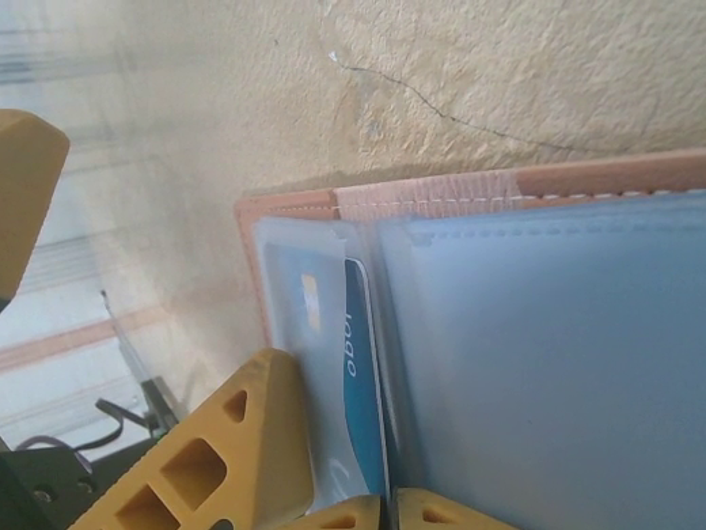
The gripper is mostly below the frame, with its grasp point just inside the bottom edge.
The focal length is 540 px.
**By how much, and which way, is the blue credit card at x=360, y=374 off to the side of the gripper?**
0.6 centimeters to the left

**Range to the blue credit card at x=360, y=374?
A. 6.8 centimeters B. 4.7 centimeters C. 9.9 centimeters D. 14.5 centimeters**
C. 9.9 centimeters

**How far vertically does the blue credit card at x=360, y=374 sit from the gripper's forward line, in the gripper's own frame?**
1.9 centimeters up

